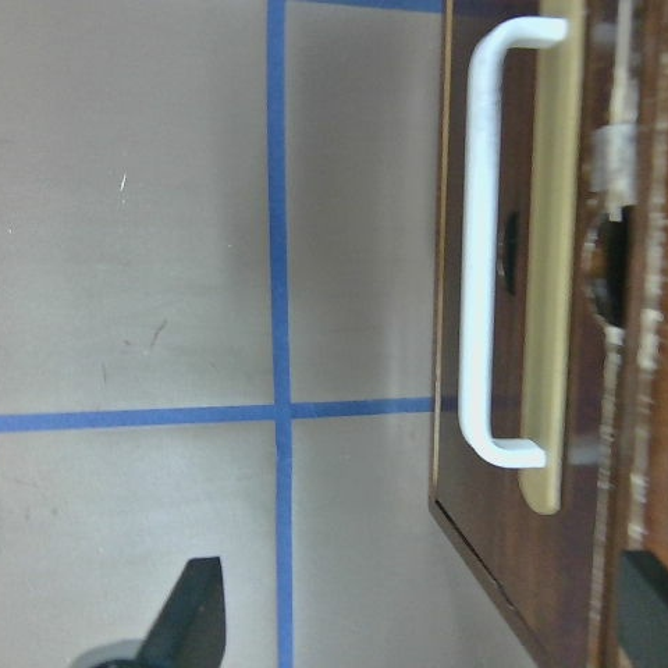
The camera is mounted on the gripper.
Q1. Tell me the sideways distance I'd have to cover to line up with the white handle at <483, 251>. Use a full sentence.
A1. The side-to-side move that centers the gripper on the white handle at <483, 251> is 3.0 cm right.

Q2. how far till the fingertips are even with the white handle at <483, 251>
Use a full sentence.
A2. Along where the gripper points, the separation between its tips and the white handle at <483, 251> is 8.7 cm.

